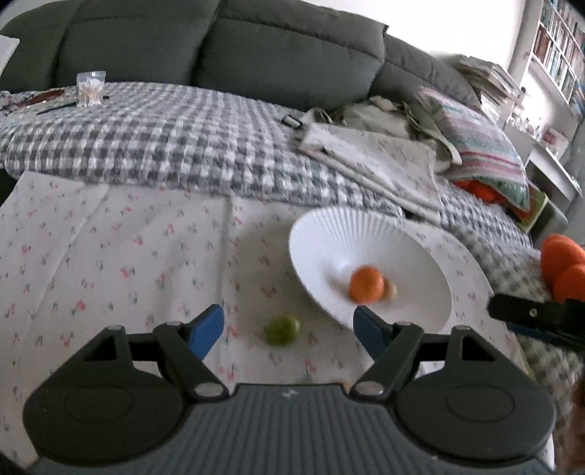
From the orange fruit at x=366, y=284 to the grey sofa at x=219, y=44 it is 33.6 inches.
From the striped pillow at x=479, y=146 to the white ribbed bowl at x=329, y=241 it is 22.1 inches.
From the green fruit at x=282, y=330 to the small tan fruit at x=390, y=291 it is 5.8 inches.
From the point at x=216, y=164 to the checked blanket at x=165, y=143 it is 3.6 inches.
From the point at x=147, y=172 to the point at x=382, y=173 it is 16.6 inches.
From the point at x=402, y=225 to the point at x=169, y=122 it is 17.1 inches.
From the viewpoint of this photo, the checked blanket at x=165, y=143 is 14.5 inches away.
From the look of it, the point at x=169, y=122 is 15.7 inches from the camera.
